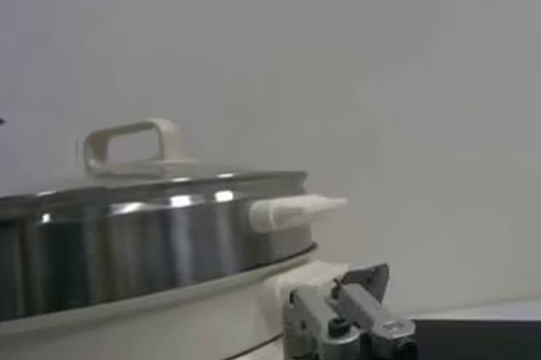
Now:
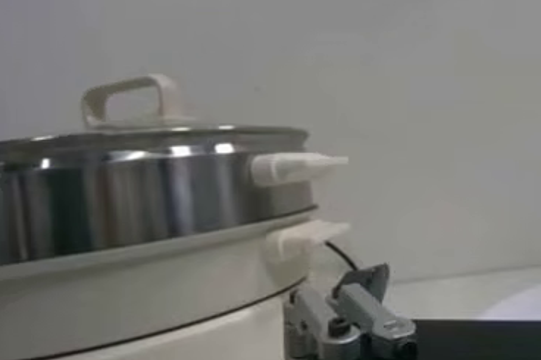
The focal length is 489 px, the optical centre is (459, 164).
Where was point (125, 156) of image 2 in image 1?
[126, 208]
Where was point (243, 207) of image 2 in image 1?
[242, 254]
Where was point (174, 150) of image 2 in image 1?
[173, 201]
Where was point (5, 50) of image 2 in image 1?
[13, 83]
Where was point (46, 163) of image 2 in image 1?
[46, 218]
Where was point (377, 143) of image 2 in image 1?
[378, 173]
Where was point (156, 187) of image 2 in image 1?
[156, 238]
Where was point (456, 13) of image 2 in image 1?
[456, 44]
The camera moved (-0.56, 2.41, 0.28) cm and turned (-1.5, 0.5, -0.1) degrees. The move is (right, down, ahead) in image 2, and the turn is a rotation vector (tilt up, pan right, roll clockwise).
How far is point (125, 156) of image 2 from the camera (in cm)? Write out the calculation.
Same point in image 1: (126, 208)
Lens distortion: small
Without the rotation = (126, 208) rotated by (1.5, -0.5, 0.1) degrees = (120, 195)
Disparity in y = 195 - 156 = 39 px
Pixels from centre = 195 - 164 = 31 px
Depth = (focal length × move down - pixels from centre × move ahead) / disparity = (489 × 2.41 - 31 × 0.28) / 39 = (1178.49 - 8.68) / 39 = 1169.81 / 39 = 30.0 cm
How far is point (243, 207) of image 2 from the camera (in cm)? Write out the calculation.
Same point in image 1: (242, 254)
Lens distortion: small
Without the rotation = (242, 254) rotated by (1.5, -0.5, 0.1) degrees = (238, 241)
Disparity in y = 241 - 207 = 34 px
Pixels from centre = 241 - 164 = 77 px
Depth = (focal length × move down - pixels from centre × move ahead) / disparity = (489 × 2.41 - 77 × 0.28) / 34 = (1178.49 - 21.56) / 34 = 1156.93 / 34 = 34.0 cm
